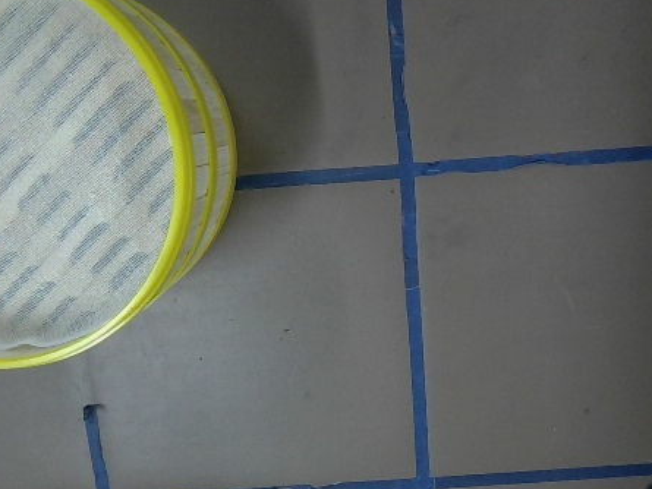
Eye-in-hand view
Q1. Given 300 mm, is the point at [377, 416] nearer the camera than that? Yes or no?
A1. No.

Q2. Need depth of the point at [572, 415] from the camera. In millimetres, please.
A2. 493 mm.

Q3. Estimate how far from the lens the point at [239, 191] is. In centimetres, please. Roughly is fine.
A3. 48 cm.

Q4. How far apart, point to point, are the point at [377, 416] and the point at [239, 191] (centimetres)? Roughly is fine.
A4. 19 cm.

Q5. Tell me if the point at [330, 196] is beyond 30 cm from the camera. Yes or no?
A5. Yes.

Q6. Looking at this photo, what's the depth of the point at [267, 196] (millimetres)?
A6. 482 mm.

